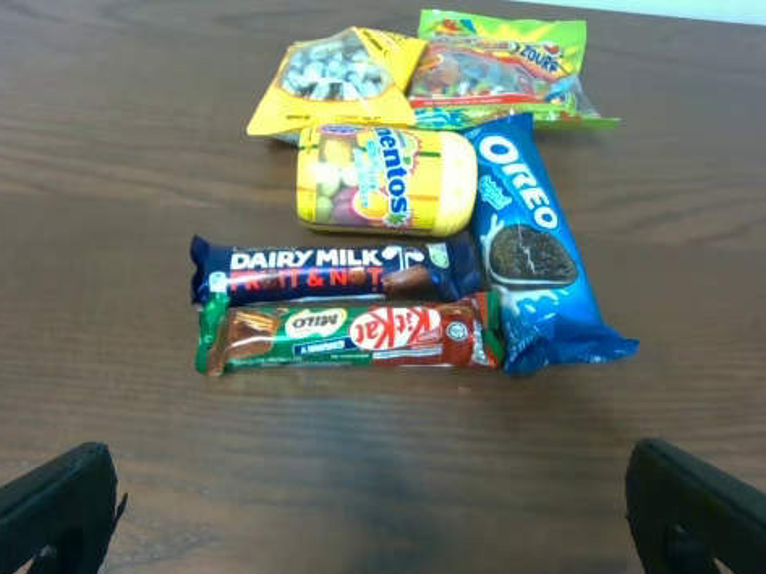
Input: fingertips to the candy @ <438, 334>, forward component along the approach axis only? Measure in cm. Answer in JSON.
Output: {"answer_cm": 13.1}
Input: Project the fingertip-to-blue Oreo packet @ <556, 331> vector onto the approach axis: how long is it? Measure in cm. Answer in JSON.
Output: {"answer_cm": 12.2}
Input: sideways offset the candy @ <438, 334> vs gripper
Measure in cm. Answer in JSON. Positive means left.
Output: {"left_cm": -3.2}
